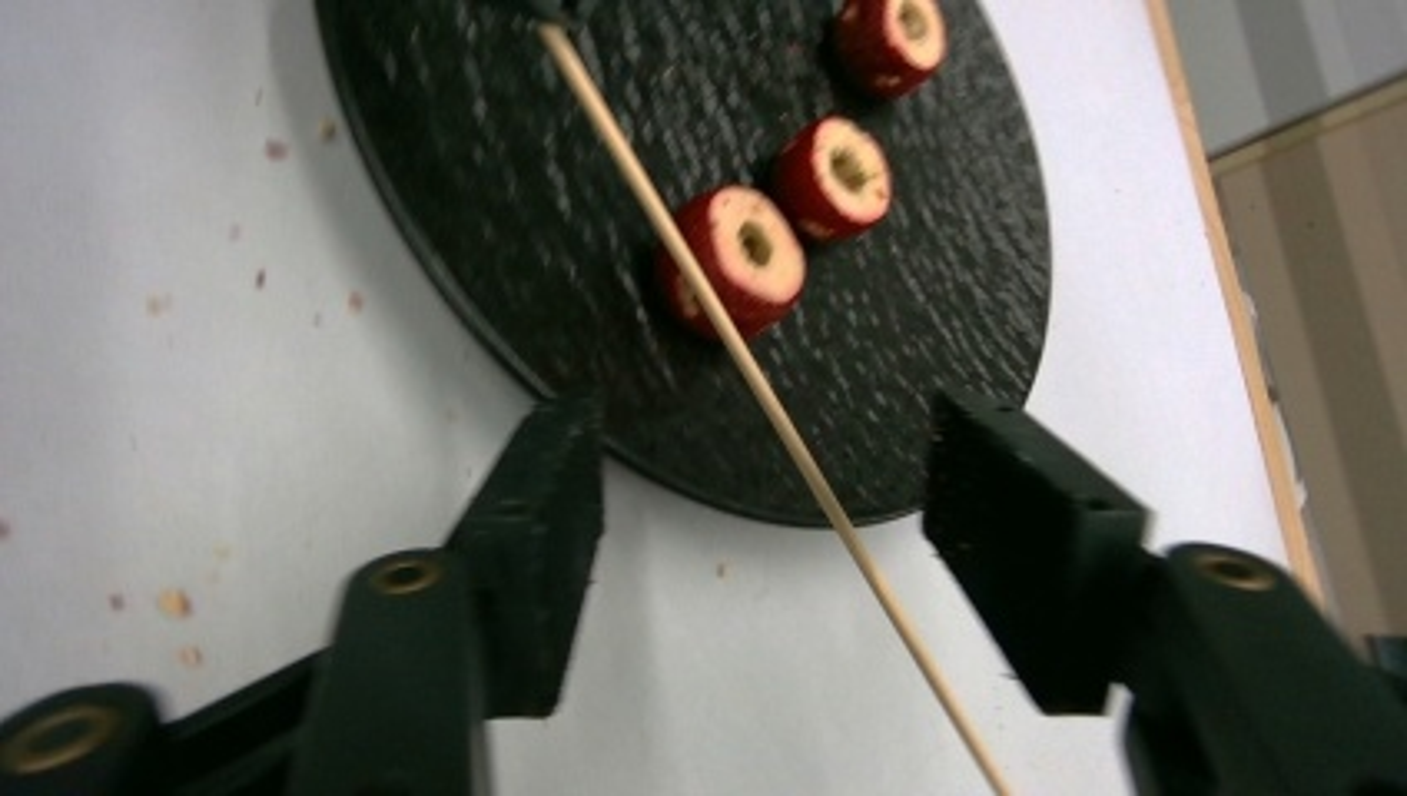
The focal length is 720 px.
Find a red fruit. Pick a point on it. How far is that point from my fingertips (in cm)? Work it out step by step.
Where the fingertips would meet: pixel (759, 439), depth ≈ 11.2 cm
Red fruit: pixel (877, 41), depth ≈ 19.3 cm
Forward = object depth - fingertip depth = 19.3 - 11.2 = 8.1 cm
Right of the fingertips ≈ 3.8 cm
Down from the fingertips ≈ -10.2 cm
Straight-line distance = √(forward² + right² + down²) = √(8.1² + 3.8² + (-10.2)²) = 13.6 cm
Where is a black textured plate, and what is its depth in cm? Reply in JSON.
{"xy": [920, 316], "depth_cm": 19.7}
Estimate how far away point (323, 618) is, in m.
0.116
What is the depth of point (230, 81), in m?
0.125
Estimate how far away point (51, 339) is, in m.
0.104
